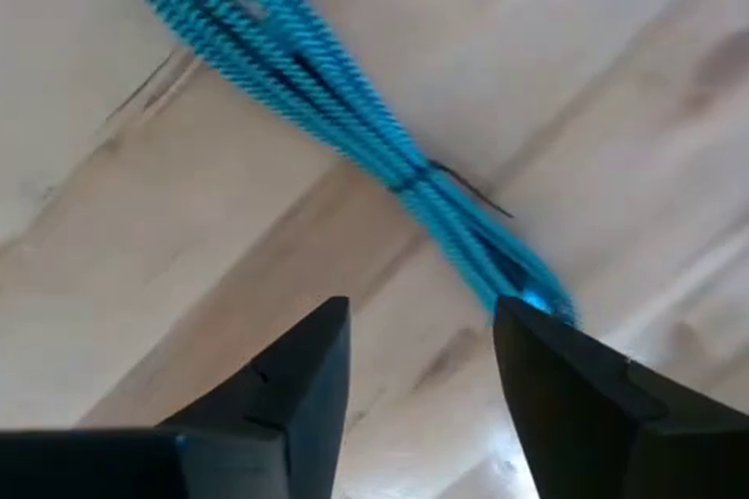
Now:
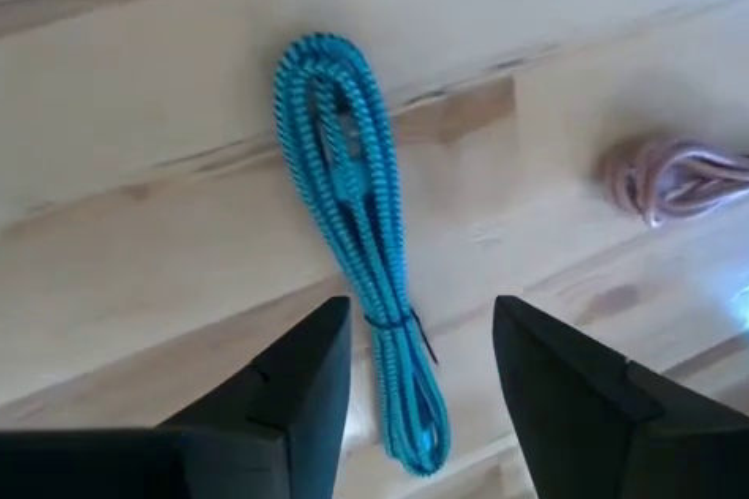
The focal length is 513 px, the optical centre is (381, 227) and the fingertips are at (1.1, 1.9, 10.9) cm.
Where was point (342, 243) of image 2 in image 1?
[301, 113]
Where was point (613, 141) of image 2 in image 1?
out of view
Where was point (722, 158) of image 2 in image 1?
out of view
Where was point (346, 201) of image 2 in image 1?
[278, 68]
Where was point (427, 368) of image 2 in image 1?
[492, 221]
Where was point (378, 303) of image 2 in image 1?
[381, 165]
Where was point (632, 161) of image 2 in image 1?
out of view
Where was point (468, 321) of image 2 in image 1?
[534, 156]
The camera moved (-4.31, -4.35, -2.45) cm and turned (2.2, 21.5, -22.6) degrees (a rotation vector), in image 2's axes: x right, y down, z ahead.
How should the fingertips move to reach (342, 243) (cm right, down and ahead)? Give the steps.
Match in image 1: (301, 113)
Lens distortion: small
With the camera's turn undone = (301, 113) rotated by (-2.2, -21.5, 22.6) degrees = (144, 56)
Disparity in x = 144 - 342 = -198 px
Pixels from centre = 144 - 381 = -237 px
Depth = (focal length * move right - pixels from centre * move ahead) / disparity = (513 * (-4.31) - (-237) * (-2.45)) / (-198) = (-2211.03 - 580.65) / (-198) = -2791.68 / (-198) = 14.1 cm
Right of the camera = (x - centre x) * depth / focal length = (342 - 381) * 14.1 / 513 = -1.1 cm
Down from the camera = (y - centre y) * depth / focal length = (243 - 227) * 14.1 / 513 = 0.4 cm
Offset = (right, down, depth) - fingertips = (-1.1, 0.4, 14.1) - (1.1, 1.9, 10.9) = (-2.2, -1.5, 3.2) cm
If I closed now, would that point be between the fingertips? no
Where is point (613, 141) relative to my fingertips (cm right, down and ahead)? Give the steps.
Match in image 1: out of view, so can't triangulate
Estimated depth: about 17.5 cm
Right of the camera = (x - centre x) * depth / focal length = (613 - 381) * 17.5 / 513 = 7.9 cm
Down from the camera = (y - centre y) * depth / focal length = (141 - 227) * 17.5 / 513 = -2.9 cm
Offset = (right, down, depth) - fingertips = (7.9, -2.9, 17.5) - (1.1, 1.9, 10.9) = (6.8, -4.8, 6.6) cm
If I closed now, would that point be between the fingertips? no
